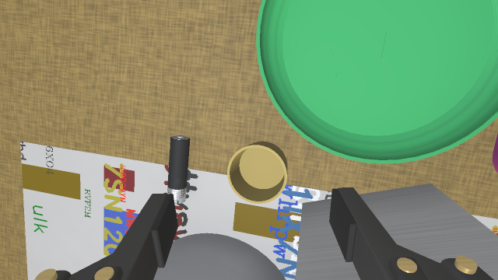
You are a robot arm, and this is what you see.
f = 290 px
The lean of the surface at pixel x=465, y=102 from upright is 59 degrees.
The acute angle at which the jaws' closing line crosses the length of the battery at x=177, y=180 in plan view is 81 degrees.
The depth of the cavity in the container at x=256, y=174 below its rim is 0.020 m.
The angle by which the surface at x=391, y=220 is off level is 90 degrees.
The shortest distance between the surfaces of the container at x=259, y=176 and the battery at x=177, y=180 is 0.037 m.
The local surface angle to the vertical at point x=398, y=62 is 90 degrees.
